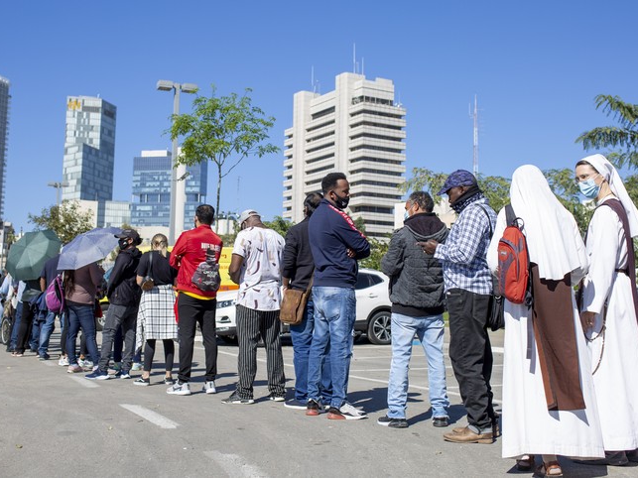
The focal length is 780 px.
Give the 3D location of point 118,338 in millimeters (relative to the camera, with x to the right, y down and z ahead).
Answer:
(-2734, 1361, 10637)

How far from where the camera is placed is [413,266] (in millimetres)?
6522

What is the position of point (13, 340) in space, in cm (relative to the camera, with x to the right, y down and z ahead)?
(-562, 187, 1436)

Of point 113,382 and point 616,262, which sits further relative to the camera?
point 113,382

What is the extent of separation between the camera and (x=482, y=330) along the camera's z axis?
5.91m

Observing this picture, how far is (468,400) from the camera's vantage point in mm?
5896

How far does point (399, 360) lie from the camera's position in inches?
256

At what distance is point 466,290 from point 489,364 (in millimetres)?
646

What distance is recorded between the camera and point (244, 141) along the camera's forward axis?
2466 cm

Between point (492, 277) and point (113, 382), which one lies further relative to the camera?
point (113, 382)

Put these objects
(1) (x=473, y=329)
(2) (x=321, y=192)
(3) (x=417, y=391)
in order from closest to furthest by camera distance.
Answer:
1. (1) (x=473, y=329)
2. (2) (x=321, y=192)
3. (3) (x=417, y=391)

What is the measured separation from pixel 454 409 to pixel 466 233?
2492 mm

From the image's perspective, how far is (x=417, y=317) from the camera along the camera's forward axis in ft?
21.4

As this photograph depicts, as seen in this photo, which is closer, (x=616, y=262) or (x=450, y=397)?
(x=616, y=262)

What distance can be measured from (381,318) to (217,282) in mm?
9323

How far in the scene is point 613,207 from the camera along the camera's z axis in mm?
5365

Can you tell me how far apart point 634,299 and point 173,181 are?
23.2 m

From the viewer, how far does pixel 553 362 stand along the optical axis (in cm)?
476

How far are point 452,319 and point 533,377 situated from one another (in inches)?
47.1

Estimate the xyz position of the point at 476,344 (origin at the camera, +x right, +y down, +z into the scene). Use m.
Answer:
(1.20, 0.80, 5.88)

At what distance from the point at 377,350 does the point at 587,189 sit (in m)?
10.7

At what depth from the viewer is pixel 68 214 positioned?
51.2 metres

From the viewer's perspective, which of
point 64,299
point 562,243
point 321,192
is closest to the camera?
point 562,243
